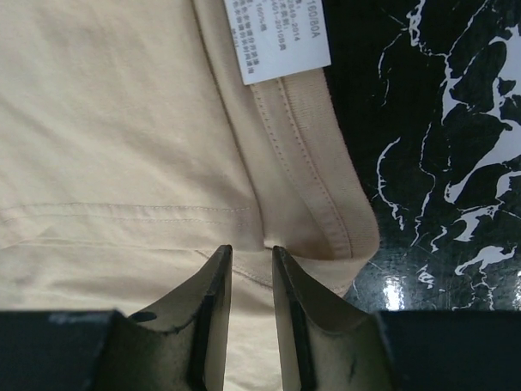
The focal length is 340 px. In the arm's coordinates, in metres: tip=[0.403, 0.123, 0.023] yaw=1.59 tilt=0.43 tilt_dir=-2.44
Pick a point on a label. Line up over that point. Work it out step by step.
Label: at (279, 34)
Going straight down, the gripper lands at: (256, 242)
Offset right in the picture: about 0.011 m
Offset up in the picture: about 0.087 m
Picture right, in the arm's axes = (cos(yaw), sin(yaw)) = (cos(1.59), sin(1.59)) = (-0.019, 1.000)
Picture up, in the arm's axes = (-sin(yaw), cos(yaw)) = (-1.000, -0.019)
Move = offset right * picture right + offset up * picture up = 0.011 * (-0.019, 1.000) + 0.087 * (-1.000, -0.019) = (-0.087, 0.009) m
Target = tip + move = (0.403, 0.123) + (-0.087, 0.009) = (0.316, 0.132) m
Distance to move = sqrt((-0.087)^2 + 0.009^2) = 0.087 m
Already lined up (within 0.02 m)? 0.087 >= 0.02, so no
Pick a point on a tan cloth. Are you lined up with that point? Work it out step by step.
Tan cloth: at (130, 156)
Going straight down, the gripper lands at: (256, 242)
Offset right in the picture: about -0.057 m
Offset up in the picture: about 0.037 m
Picture right, in the arm's axes = (cos(yaw), sin(yaw)) = (cos(1.59), sin(1.59)) = (-0.019, 1.000)
Picture up, in the arm's axes = (-sin(yaw), cos(yaw)) = (-1.000, -0.019)
Move = offset right * picture right + offset up * picture up = -0.057 * (-0.019, 1.000) + 0.037 * (-1.000, -0.019) = (-0.036, -0.058) m
Target = tip + move = (0.403, 0.123) + (-0.036, -0.058) = (0.367, 0.065) m
Distance to move = sqrt((-0.036)^2 + (-0.058)^2) = 0.068 m
Lined up (within 0.02 m)? 0.068 >= 0.02, so no
